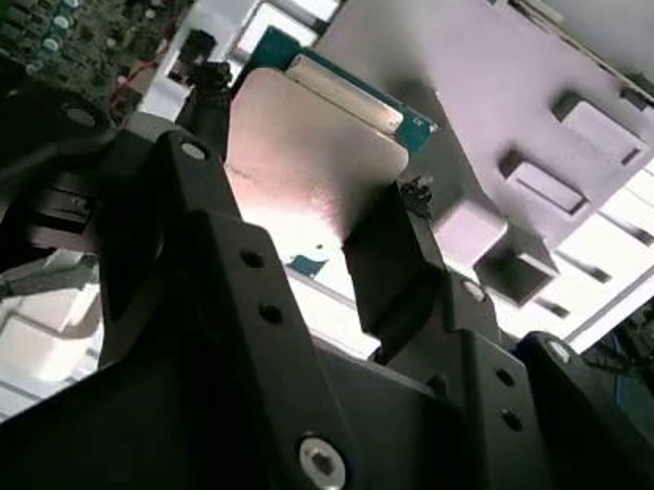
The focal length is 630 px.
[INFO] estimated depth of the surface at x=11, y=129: 3.5 in
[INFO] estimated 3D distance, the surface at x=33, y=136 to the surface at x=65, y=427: 1.9 in
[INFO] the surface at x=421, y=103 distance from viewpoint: 14.2 in
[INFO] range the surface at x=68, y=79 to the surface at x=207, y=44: 7.6 in
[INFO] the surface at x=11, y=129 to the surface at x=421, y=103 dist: 11.6 in
